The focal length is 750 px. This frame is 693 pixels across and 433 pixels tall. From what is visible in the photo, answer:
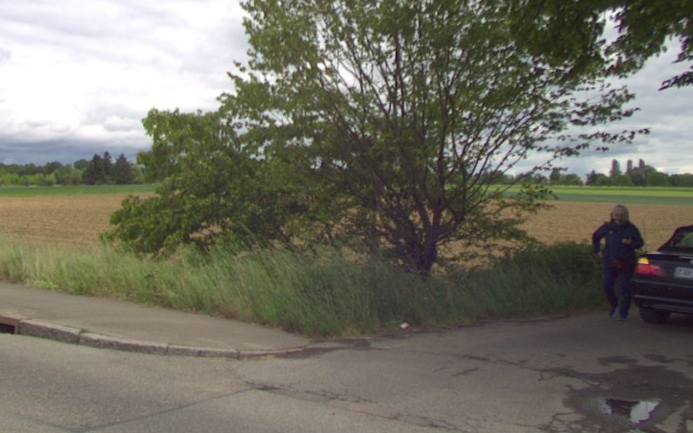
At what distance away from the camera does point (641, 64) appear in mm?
14915

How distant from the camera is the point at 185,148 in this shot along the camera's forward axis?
46.2 feet

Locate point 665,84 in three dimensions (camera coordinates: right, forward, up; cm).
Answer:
(414, 1049, 171)

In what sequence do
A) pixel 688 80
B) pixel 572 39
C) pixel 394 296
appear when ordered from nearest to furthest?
pixel 394 296 → pixel 688 80 → pixel 572 39

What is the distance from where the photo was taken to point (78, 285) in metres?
10.5

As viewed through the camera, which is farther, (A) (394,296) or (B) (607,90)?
(B) (607,90)

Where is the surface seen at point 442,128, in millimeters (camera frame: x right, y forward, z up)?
(1904, 15573, 1740)

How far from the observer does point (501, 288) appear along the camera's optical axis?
12025 millimetres

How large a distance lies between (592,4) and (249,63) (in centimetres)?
775

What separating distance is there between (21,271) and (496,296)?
746cm

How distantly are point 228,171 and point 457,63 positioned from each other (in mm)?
4871

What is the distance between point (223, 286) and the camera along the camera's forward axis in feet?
31.8

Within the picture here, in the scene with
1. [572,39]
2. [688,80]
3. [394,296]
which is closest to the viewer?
[394,296]

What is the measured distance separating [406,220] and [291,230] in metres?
2.42

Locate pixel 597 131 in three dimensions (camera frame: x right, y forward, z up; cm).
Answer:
(460, 1469, 155)

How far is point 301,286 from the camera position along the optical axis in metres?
9.45

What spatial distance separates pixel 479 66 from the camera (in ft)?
44.7

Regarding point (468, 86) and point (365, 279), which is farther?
point (468, 86)

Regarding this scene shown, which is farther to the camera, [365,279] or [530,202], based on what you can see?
[530,202]

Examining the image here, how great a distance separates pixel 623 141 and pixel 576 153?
86 cm

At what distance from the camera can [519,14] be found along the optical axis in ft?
43.8

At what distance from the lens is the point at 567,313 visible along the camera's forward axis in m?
12.1

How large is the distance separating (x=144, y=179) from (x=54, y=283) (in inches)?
156
